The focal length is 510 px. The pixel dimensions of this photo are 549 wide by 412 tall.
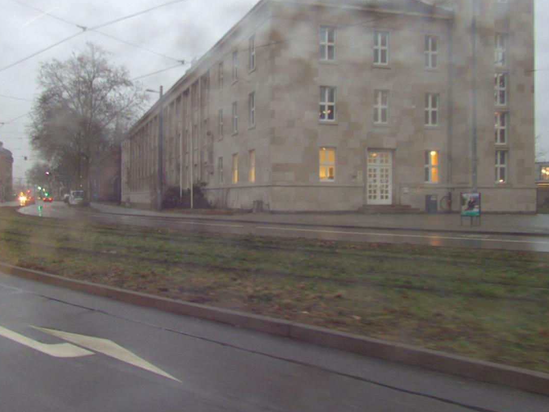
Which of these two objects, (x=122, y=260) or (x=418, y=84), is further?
(x=418, y=84)

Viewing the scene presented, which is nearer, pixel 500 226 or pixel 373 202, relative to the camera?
pixel 500 226

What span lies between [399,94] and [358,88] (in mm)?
2779

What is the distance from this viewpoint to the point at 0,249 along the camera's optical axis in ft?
39.3

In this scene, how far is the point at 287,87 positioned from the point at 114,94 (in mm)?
29728

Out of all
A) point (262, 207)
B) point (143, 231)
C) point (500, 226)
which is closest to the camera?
point (143, 231)

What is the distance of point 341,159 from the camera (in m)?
31.4

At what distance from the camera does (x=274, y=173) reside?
97.6 feet

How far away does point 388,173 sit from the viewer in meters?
33.0

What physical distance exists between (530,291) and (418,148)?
87.4 feet

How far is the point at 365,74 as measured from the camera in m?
32.1

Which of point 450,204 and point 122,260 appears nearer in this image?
point 122,260

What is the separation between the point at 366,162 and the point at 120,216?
54.2 feet

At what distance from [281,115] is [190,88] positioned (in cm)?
1936

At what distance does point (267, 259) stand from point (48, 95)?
4725cm

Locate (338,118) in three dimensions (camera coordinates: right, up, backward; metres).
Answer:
(3.64, 5.08, -31.31)

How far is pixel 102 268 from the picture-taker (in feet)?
29.8

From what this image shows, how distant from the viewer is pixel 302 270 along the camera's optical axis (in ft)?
30.9

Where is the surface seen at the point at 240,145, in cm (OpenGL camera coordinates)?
(-227, 391, -3412)

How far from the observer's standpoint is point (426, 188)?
33690mm

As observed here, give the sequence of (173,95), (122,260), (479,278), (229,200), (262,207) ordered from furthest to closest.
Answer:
(173,95) → (229,200) → (262,207) → (122,260) → (479,278)

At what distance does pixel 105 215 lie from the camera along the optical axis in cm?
3650

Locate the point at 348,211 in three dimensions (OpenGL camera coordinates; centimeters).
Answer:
(425, -32, -3160)
